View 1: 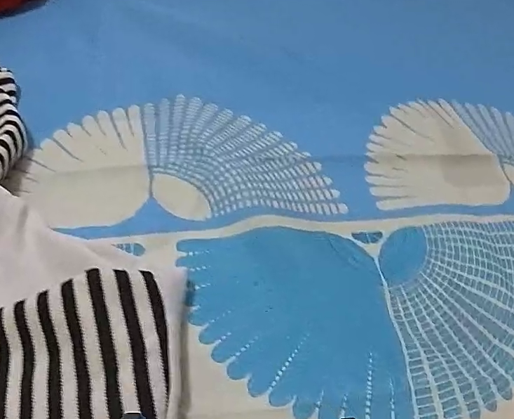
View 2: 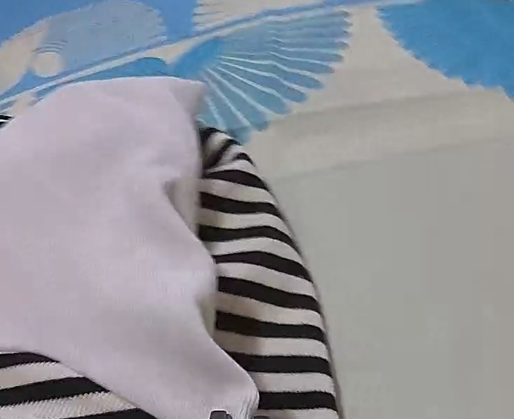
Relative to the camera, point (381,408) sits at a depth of 20.1 centimeters.
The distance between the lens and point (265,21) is 42.0 centimeters.
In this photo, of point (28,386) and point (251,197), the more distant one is point (251,197).
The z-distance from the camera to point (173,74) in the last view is 40.0 centimeters.
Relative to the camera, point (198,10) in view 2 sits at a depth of 46.0 centimeters.
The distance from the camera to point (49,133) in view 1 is 44.5 centimeters.
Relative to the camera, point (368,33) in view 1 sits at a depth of 59.8 centimeters.
